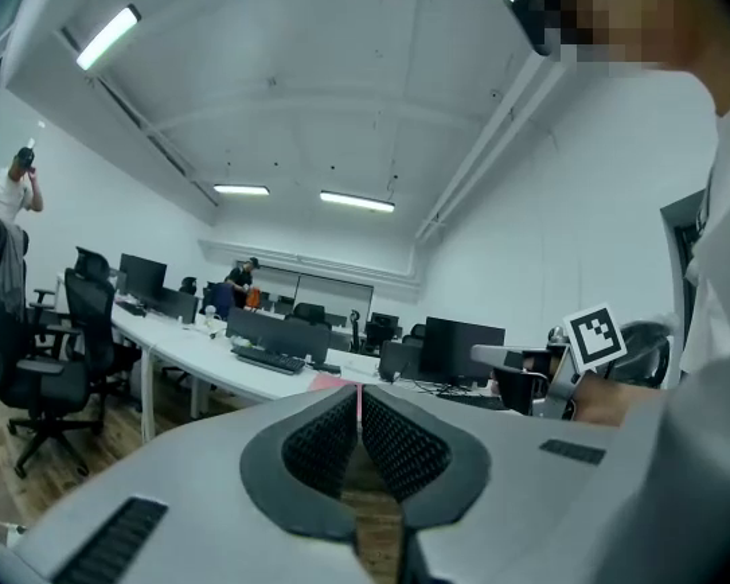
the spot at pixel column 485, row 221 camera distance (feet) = 7.2
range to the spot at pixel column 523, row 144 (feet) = 4.8
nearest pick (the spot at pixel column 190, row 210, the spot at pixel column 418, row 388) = spot at pixel column 418, row 388
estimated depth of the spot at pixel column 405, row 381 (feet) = 4.3
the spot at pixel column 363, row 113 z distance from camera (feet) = 6.7
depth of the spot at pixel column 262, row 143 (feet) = 8.7
